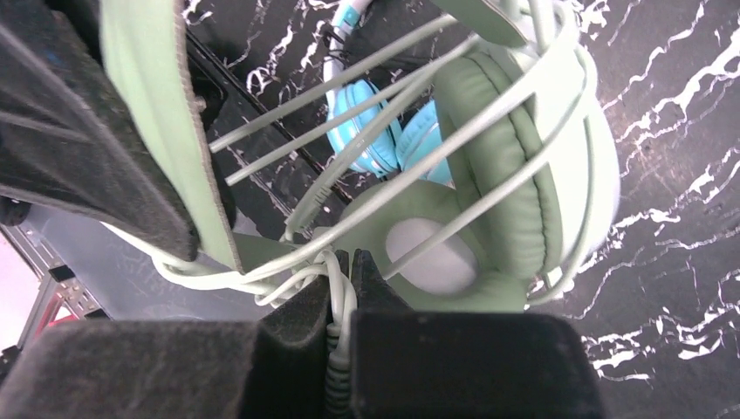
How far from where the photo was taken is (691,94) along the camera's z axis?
0.296 meters

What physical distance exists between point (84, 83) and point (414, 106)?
0.325m

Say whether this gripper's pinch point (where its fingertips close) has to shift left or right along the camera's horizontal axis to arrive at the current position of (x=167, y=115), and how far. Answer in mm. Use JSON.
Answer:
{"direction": "left", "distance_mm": 33}

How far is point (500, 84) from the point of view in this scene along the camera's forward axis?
0.130 m

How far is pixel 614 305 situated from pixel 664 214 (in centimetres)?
9.3

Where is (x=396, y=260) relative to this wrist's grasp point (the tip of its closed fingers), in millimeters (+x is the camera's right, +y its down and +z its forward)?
(20, 4, 25)

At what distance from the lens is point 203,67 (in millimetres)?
469

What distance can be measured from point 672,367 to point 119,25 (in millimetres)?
458

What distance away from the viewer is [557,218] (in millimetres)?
137

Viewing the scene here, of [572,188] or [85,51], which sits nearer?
[85,51]

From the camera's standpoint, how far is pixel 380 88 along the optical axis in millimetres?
390

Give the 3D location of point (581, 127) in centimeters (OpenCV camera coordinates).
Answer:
(7.0, -2.9, 12.4)

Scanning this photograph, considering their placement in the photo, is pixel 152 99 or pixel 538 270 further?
pixel 538 270

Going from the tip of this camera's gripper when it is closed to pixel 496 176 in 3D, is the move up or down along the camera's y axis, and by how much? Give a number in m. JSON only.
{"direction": "up", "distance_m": 0.031}

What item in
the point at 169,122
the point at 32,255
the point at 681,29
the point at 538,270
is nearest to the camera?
the point at 169,122

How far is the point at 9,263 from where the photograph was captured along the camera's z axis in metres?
0.762

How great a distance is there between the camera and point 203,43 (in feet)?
1.517

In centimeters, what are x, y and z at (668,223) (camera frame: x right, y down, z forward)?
(25.4, 0.9, 32.0)

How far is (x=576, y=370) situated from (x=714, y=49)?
0.379m

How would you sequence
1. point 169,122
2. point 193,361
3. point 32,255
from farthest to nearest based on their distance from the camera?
point 32,255
point 169,122
point 193,361

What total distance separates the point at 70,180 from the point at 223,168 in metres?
0.407

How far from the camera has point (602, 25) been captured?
0.308 metres

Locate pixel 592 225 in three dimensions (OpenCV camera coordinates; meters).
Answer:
(0.082, 0.004, 0.138)

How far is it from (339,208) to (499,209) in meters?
0.310

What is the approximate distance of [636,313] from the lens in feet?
1.128

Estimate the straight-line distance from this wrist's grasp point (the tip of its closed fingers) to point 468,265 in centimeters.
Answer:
6.5

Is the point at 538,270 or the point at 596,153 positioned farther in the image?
the point at 538,270
